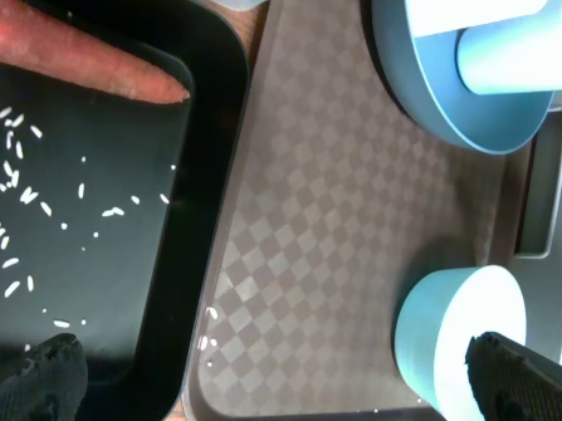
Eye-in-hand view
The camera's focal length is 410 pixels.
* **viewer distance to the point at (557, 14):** 26cm
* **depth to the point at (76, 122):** 18cm
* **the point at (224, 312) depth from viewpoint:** 23cm
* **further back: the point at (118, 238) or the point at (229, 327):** the point at (229, 327)
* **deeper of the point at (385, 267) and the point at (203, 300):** the point at (385, 267)
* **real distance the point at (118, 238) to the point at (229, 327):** 8cm
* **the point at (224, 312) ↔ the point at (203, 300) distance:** 5cm
